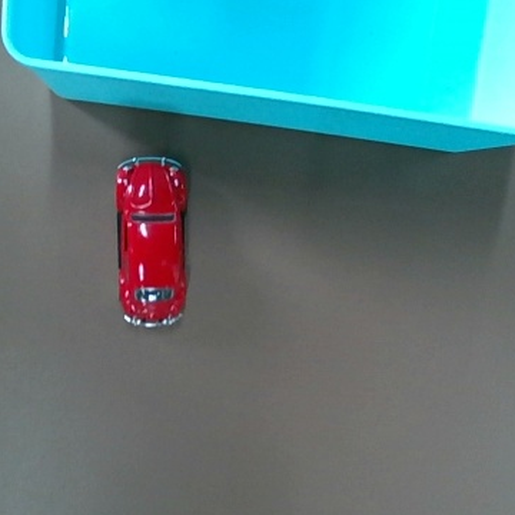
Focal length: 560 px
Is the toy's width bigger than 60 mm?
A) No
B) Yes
A) No
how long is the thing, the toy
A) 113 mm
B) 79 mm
A) 113 mm
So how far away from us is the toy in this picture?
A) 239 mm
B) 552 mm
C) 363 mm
C) 363 mm
